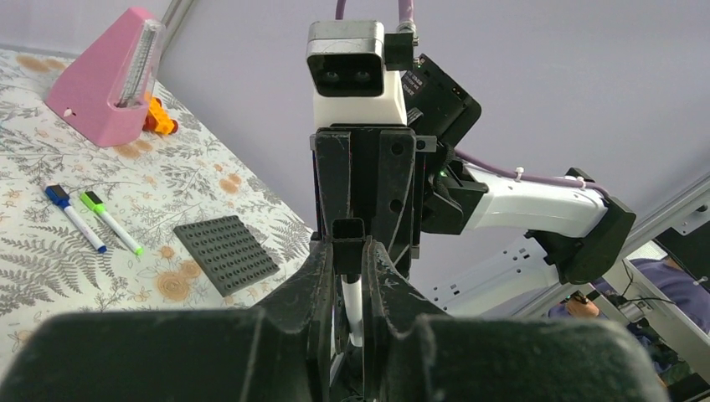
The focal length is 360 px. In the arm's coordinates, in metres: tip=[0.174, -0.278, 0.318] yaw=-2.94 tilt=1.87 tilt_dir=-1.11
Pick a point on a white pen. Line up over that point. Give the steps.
White pen: pixel (58, 196)
Going straight down, the gripper lands: below the image
Error right in the image ~ -0.205 m
Error up in the image ~ 0.255 m
Image right, in the arm's axes = (cos(yaw), sin(yaw)) = (cos(-2.94), sin(-2.94)) = (-0.980, -0.200)
Image up, in the arm's axes = (-sin(yaw), cos(yaw)) = (0.200, -0.980)
Move = error right * image right + error up * image up = -0.205 * (-0.980, -0.200) + 0.255 * (0.200, -0.980) = (0.252, -0.209) m
New position = tip + move = (0.174, -0.278) + (0.252, -0.209) = (0.426, -0.487) m
Length of the move = sqrt(0.252**2 + (-0.209)**2) = 0.327 m
Lined up to begin with (within 0.02 m)? 0.327 >= 0.02, so no
